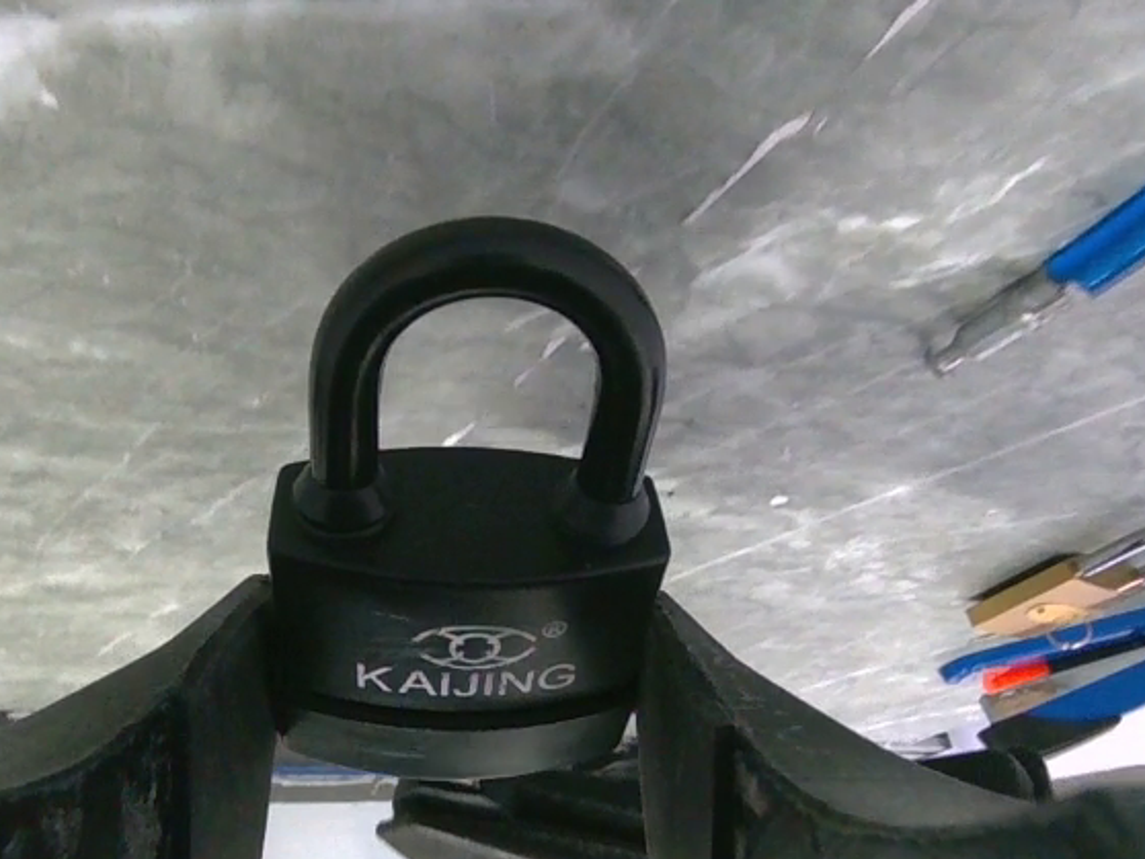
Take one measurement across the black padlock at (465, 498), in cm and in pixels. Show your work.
True span ≈ 5.1 cm
Edges: (275, 498), (655, 498)
Apparent span = 655 - 275 = 380 px
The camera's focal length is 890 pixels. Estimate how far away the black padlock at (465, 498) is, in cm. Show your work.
Distance = focal length × true span / apparent span = 890 × 5.1 / 380 = 11.9 cm
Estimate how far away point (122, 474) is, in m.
0.209
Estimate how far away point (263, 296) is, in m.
0.167
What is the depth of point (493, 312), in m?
0.183
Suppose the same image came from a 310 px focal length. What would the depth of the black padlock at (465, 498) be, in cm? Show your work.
Distance = focal length × true span / apparent span = 310 × 5.1 / 380 = 4.2 cm
